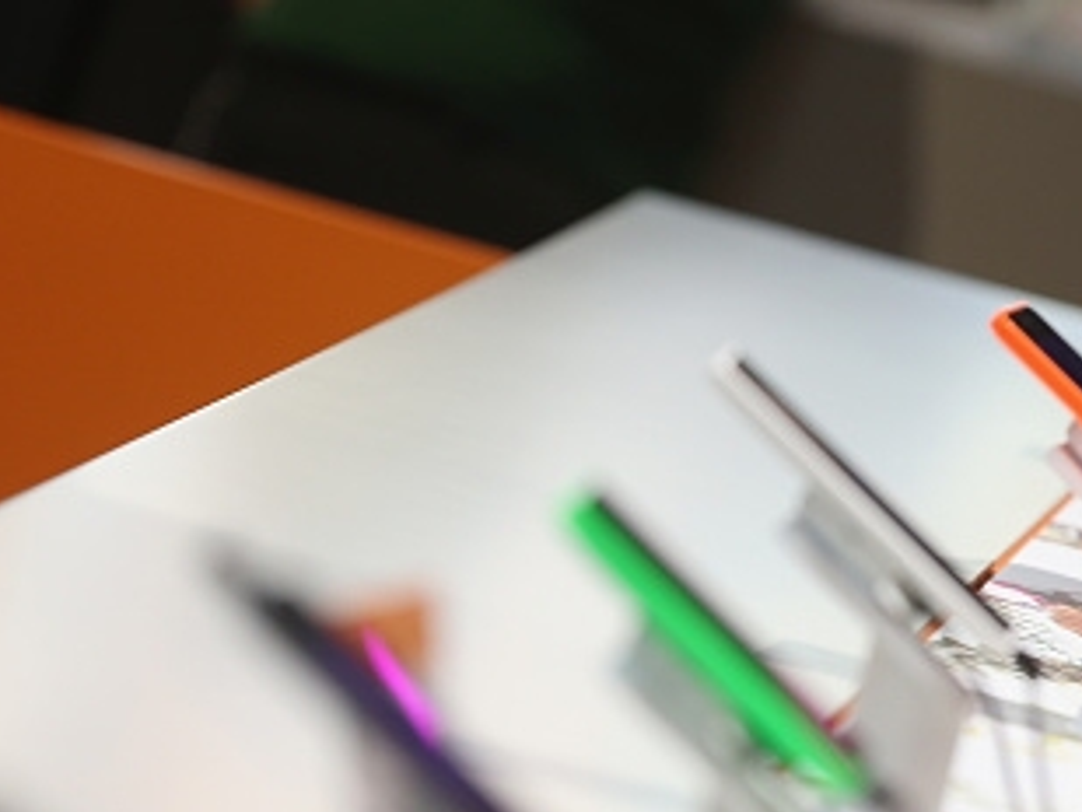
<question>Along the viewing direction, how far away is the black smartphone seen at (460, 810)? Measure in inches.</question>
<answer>Around 46.7 inches.</answer>
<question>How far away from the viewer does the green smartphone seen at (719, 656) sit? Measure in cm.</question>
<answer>Around 131.4 centimetres.</answer>
